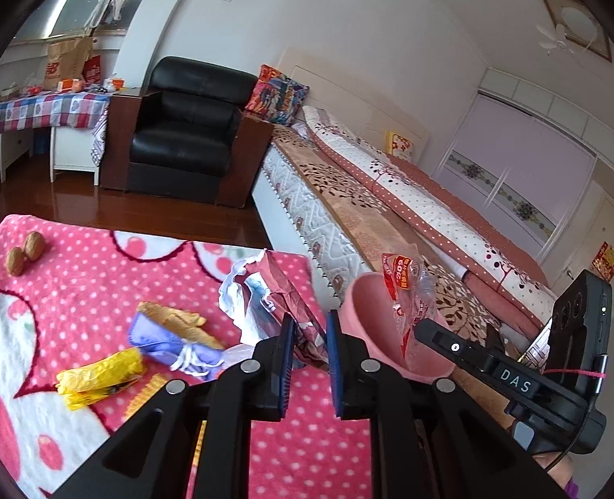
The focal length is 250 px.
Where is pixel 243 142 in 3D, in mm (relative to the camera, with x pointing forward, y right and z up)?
(1181, -331, 559)

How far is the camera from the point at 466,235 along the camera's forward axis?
24.42 inches

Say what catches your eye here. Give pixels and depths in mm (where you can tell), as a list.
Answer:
- bed [389, 200]: 873 mm
- dark pink paper packet [293, 300]: 120 mm
- black armchair [189, 127]: 1222 mm
- cluttered checked table [44, 107]
- pink dotted blanket [88, 280]
- yellow wrapper [100, 376]

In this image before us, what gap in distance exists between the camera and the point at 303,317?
4.63 inches

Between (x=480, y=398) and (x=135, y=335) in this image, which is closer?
(x=135, y=335)

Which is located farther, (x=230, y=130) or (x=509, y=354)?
(x=230, y=130)

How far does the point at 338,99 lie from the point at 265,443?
2113 millimetres

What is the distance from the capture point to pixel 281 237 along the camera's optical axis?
104.4 cm

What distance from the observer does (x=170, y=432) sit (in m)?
0.043

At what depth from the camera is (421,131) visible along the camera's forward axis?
2232 millimetres

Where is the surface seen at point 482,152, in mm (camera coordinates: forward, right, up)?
(2216, 2074, 1162)

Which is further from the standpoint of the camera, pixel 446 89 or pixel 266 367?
pixel 446 89

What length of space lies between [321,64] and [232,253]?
73.84 inches

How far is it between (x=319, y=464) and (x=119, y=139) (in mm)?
1400

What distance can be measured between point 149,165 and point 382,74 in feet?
6.567

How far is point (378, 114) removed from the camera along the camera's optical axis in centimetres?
194.9

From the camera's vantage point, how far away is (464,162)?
2.452 meters

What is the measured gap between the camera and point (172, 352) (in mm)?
178
